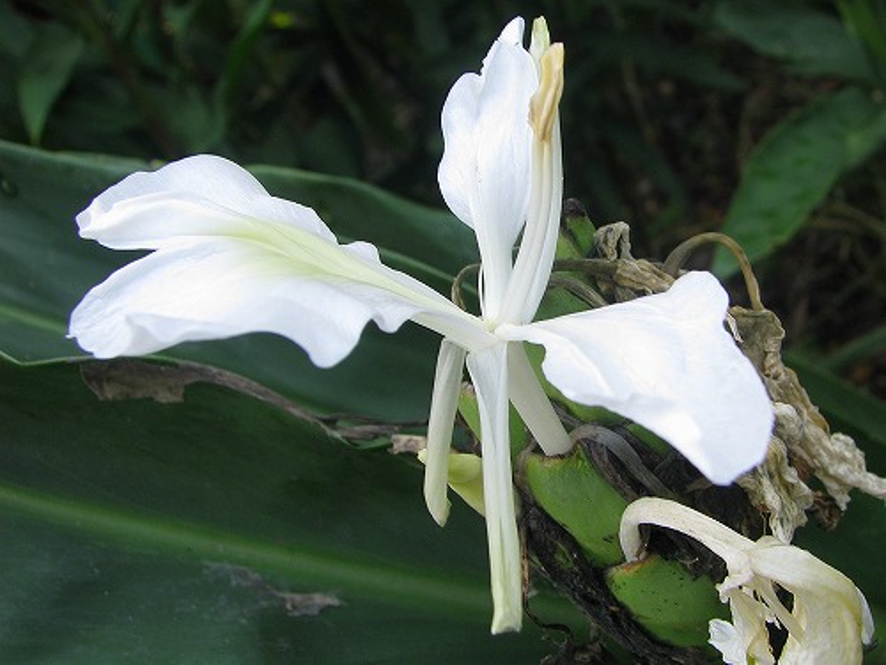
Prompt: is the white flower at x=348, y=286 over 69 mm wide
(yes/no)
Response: yes

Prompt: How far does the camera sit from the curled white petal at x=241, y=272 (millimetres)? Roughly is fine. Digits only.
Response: 247

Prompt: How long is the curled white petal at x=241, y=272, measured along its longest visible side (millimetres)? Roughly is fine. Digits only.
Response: 60

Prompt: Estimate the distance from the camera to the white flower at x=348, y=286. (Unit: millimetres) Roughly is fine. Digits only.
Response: 254

